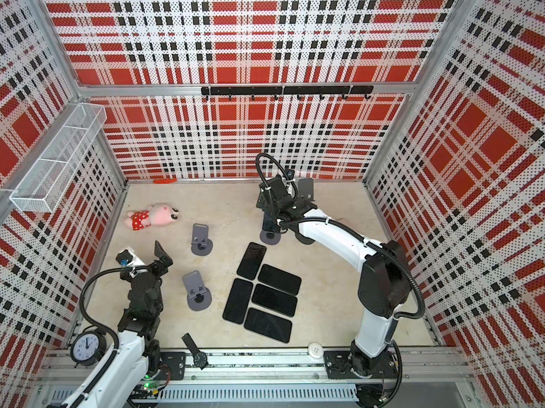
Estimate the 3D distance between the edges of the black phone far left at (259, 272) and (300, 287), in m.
0.152
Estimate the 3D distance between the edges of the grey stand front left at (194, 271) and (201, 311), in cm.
14.8
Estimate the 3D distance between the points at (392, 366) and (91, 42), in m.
1.327
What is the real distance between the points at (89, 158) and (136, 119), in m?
0.241
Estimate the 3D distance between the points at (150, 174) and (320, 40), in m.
0.895
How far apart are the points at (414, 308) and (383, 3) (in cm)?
94.6
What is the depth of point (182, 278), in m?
0.816
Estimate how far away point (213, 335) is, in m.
0.810
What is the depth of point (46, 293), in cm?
77.2
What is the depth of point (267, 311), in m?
0.845
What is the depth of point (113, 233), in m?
1.063
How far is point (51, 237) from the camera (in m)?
0.800
